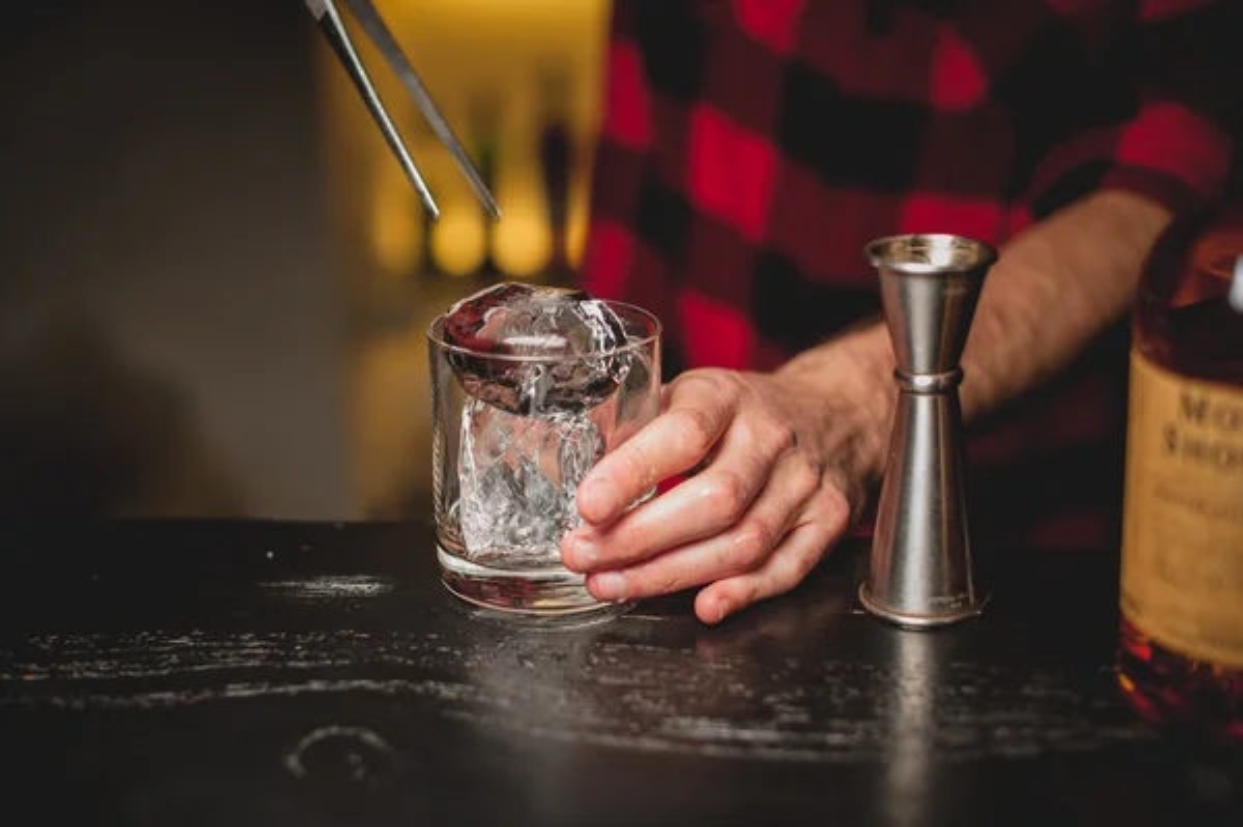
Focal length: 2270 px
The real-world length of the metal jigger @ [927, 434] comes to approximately 13.0 cm.
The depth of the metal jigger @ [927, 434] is 75.4 cm.
